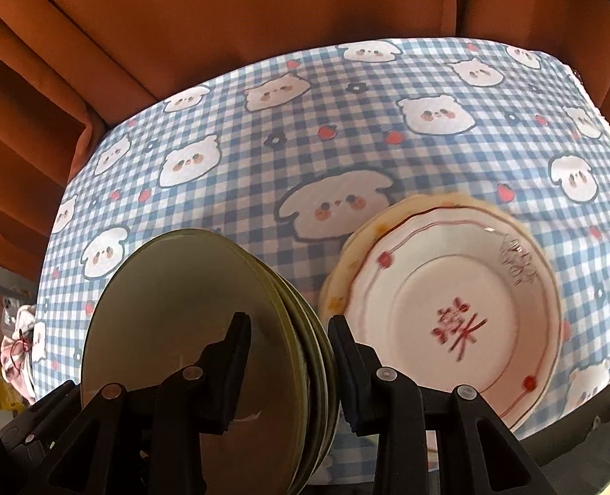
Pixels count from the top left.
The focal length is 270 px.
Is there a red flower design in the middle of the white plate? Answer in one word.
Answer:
Yes
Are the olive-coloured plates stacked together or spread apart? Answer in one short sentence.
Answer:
The olive-coloured plates are stacked together.
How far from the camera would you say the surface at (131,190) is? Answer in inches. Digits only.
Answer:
14.0
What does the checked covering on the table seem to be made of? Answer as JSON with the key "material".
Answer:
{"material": "fabric"}
